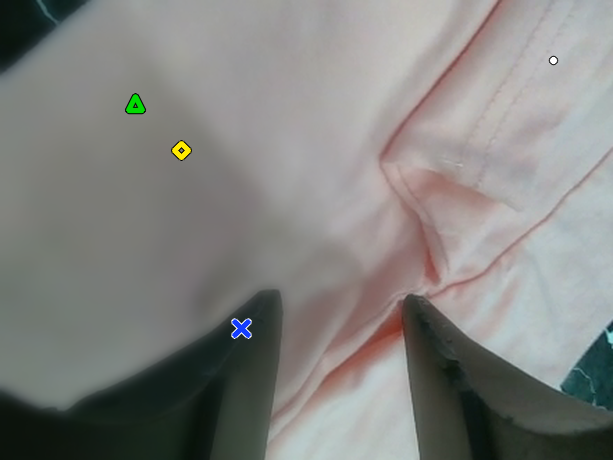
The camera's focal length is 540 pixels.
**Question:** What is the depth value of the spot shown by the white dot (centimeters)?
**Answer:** about 15.1 cm

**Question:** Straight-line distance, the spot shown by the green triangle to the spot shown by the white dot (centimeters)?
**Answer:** about 11.5 cm

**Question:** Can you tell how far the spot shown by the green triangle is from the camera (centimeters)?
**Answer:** about 13.1 cm

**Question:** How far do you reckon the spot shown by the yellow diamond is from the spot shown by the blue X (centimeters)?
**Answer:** about 5.0 cm

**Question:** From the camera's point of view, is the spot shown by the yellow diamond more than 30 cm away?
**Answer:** no

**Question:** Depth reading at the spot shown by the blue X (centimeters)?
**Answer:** about 11.4 cm

